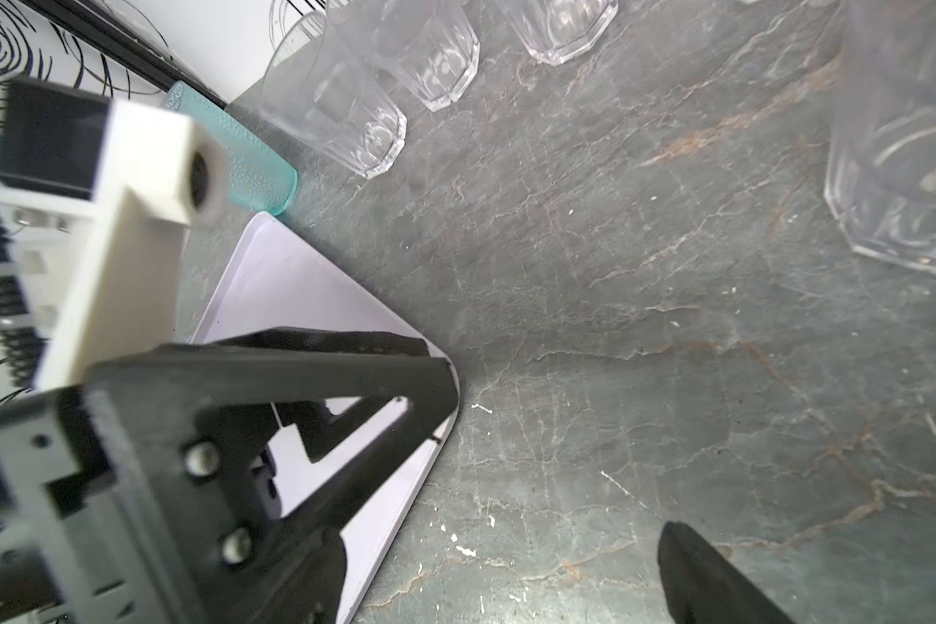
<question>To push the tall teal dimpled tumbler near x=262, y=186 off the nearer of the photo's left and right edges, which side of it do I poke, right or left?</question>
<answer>right</answer>
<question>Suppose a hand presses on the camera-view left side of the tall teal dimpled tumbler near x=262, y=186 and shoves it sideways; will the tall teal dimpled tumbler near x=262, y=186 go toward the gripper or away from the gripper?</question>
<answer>toward the gripper</answer>
